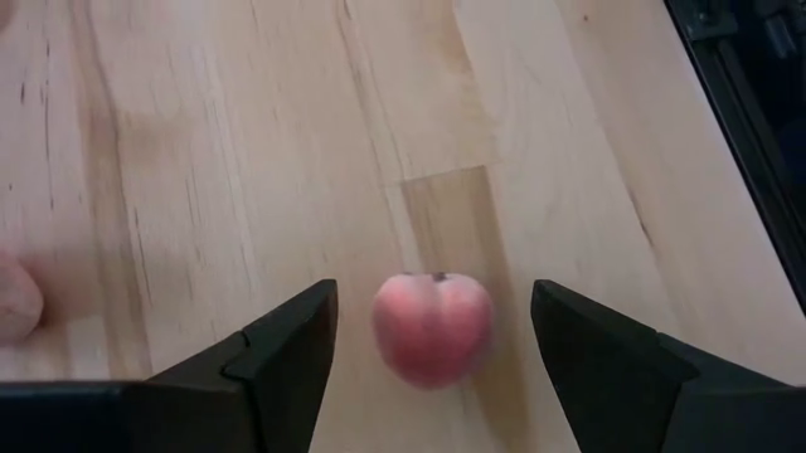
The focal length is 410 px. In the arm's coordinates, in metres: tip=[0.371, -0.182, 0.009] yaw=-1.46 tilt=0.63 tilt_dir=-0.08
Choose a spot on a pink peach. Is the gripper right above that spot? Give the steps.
Pink peach: at (432, 324)
Going straight down, the gripper lands at: (443, 301)
Gap right in the image ≈ -0.004 m
Gap up in the image ≈ -0.007 m
Image right, in the arm's axes = (cos(yaw), sin(yaw)) = (cos(-1.46), sin(-1.46)) = (0.111, -0.994)
Image up, in the arm's axes = (-sin(yaw), cos(yaw)) = (0.994, 0.111)
Move = gap right * image right + gap up * image up = -0.004 * (0.111, -0.994) + (-0.007) * (0.994, 0.111) = (-0.007, 0.003) m
New position = tip + move = (0.371, -0.182) + (-0.007, 0.003) = (0.364, -0.179) m
Length of the move = sqrt((-0.007)^2 + 0.003^2) = 0.008 m
Lined up (within 0.02 m)? 0.008 < 0.02, so yes
